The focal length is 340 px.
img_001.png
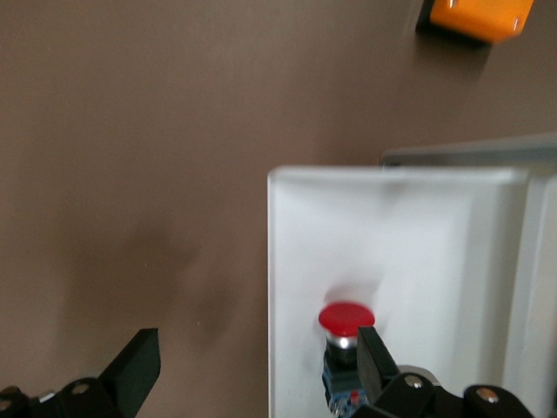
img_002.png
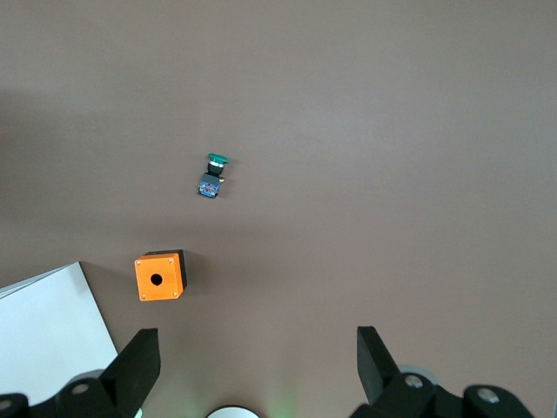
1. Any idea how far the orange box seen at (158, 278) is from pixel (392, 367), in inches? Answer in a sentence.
They're about 23 inches apart.
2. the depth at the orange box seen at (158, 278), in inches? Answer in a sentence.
I'd estimate 24 inches.
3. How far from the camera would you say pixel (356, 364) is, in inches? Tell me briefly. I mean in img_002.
28 inches, roughly.
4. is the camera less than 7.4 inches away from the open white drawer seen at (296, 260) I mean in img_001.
nope
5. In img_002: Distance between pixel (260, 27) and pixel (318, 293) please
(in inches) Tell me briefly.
Looks like 20 inches.
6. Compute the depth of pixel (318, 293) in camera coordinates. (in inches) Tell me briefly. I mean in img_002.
Roughly 27 inches from the viewpoint.
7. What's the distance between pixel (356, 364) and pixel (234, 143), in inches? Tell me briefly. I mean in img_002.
Around 20 inches.
